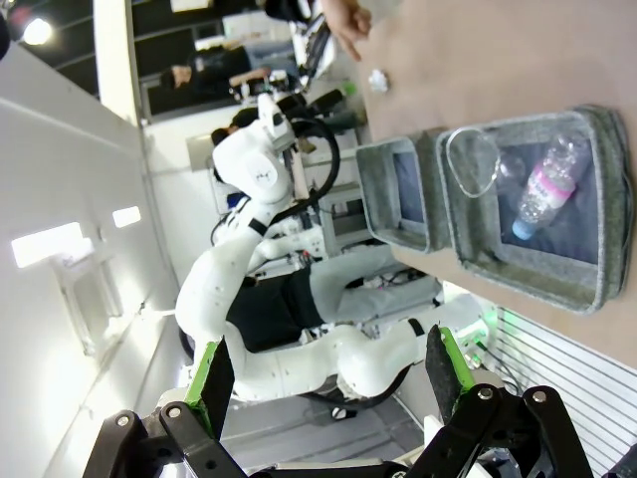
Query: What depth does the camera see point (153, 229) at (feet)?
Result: roughly 19.0 feet
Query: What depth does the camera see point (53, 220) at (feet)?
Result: roughly 7.7 feet
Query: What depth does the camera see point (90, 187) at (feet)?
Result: roughly 10.7 feet
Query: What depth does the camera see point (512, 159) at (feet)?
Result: roughly 1.6 feet
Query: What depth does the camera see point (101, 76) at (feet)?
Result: roughly 16.4 feet
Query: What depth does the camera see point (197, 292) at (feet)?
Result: roughly 2.4 feet
